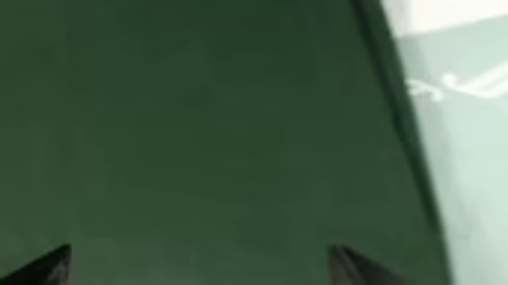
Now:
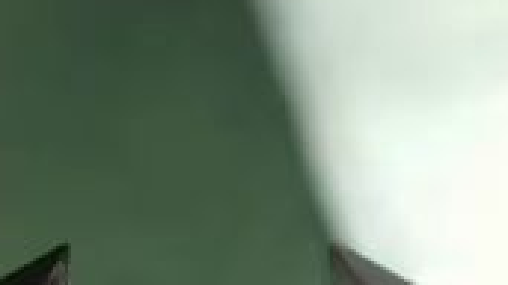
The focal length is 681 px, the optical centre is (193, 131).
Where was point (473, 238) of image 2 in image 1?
out of view
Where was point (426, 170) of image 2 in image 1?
out of view
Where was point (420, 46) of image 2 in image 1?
out of view
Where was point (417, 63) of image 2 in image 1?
out of view
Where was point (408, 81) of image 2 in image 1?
out of view
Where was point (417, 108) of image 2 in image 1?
out of view
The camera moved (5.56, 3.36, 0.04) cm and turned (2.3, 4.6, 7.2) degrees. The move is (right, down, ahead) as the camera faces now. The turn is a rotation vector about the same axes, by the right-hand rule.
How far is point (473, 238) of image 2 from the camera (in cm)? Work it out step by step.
Same point in image 1: out of view, so can't triangulate
Depth by eye ≈ 21.2 cm
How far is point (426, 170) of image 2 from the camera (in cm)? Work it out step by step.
Same point in image 1: out of view, so can't triangulate
Depth by eye ≈ 21.3 cm
